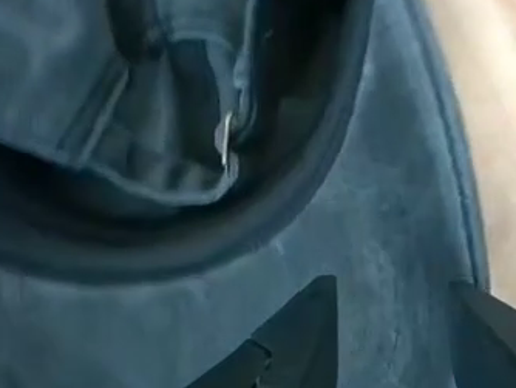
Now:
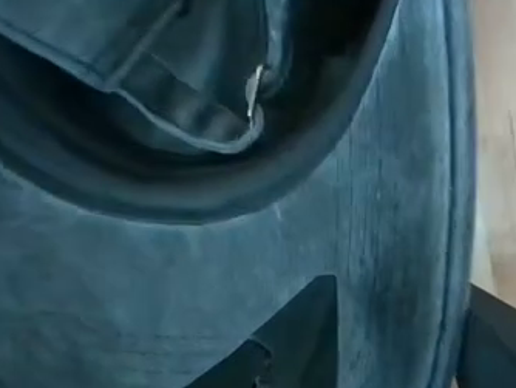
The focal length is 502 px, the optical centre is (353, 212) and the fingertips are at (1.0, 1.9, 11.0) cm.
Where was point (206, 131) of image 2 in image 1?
[181, 187]
